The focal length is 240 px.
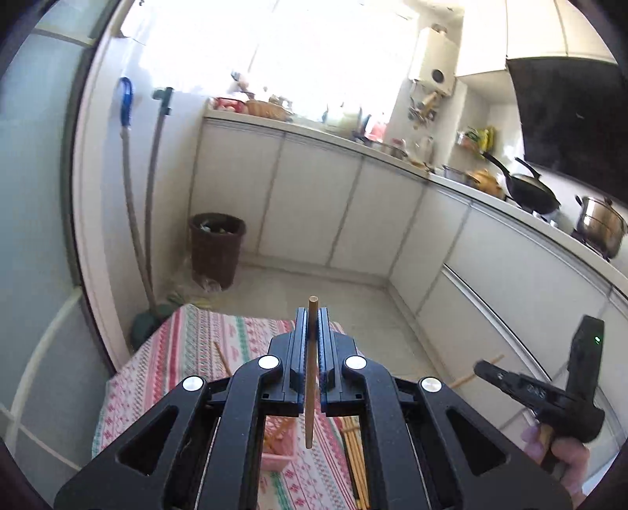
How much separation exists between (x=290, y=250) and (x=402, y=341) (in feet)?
2.48

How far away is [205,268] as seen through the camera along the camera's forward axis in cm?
98.1

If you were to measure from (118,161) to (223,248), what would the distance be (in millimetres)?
596

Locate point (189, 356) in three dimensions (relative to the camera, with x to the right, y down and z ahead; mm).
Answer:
(-264, 212, 432)

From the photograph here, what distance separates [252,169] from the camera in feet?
3.55

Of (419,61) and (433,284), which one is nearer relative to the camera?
(433,284)

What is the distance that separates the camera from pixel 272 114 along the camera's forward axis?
3.484 ft

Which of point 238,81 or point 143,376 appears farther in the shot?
point 238,81

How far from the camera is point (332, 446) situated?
0.34 m

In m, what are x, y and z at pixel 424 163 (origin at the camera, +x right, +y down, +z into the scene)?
(0.731, -0.612, 1.403)

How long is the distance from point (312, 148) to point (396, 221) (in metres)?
0.61

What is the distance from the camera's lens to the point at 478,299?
0.78m

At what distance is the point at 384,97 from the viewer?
152.1 centimetres

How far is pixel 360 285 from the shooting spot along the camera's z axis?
147.3 cm

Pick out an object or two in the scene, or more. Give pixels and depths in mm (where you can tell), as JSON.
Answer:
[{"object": "pink utensil holder", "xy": [280, 451], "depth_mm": 276}, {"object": "dark waste bin", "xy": [216, 251], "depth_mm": 950}, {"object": "steel pot", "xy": [601, 230]}, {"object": "wok", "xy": [530, 188]}, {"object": "patterned cloth", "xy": [188, 345], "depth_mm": 456}, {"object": "loose chopstick", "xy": [222, 359]}]

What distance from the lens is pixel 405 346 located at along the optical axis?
1.06 meters

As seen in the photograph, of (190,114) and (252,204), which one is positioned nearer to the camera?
(190,114)

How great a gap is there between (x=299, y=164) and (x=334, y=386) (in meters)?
1.14
